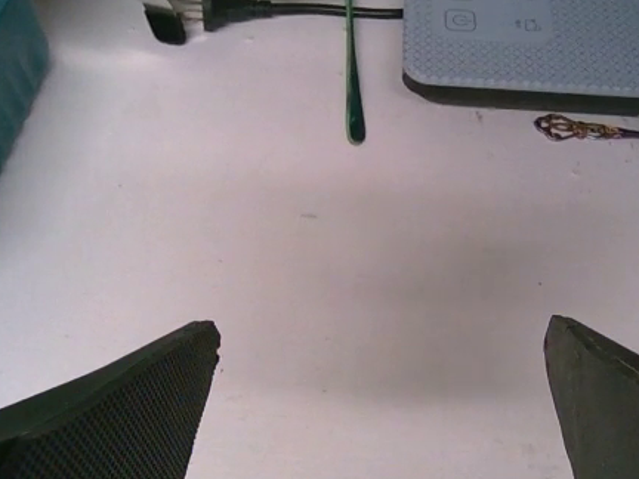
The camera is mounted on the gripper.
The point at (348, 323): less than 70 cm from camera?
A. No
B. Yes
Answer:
B. Yes
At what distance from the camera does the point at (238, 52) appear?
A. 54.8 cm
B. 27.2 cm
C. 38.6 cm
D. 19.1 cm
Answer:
C. 38.6 cm
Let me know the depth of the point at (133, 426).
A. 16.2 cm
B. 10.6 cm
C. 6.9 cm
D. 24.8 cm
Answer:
B. 10.6 cm
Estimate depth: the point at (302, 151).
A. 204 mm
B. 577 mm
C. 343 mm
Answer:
C. 343 mm
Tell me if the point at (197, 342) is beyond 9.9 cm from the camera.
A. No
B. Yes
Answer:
B. Yes
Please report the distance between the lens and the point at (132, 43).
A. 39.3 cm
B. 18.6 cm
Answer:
A. 39.3 cm
